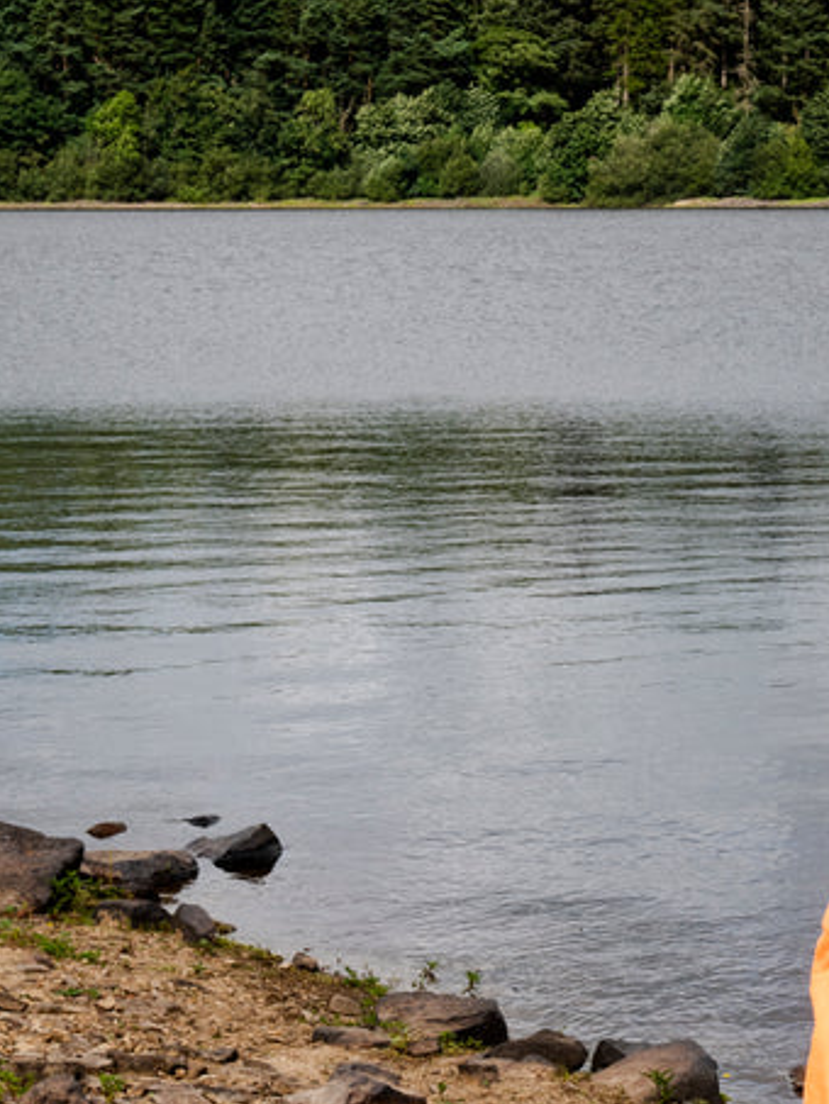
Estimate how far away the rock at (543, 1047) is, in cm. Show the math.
Edges: (493, 1045), (585, 1063)
Real size ≈ 36.3 cm
Size in the image = sqrt((585 - 493)^2 + (1063 - 1045)^2) = 94 px
Focal length ≈ 2330 px
Depth = focal length * real size / size in the image = 2330 * 36.3 / 94 = 899.8 cm
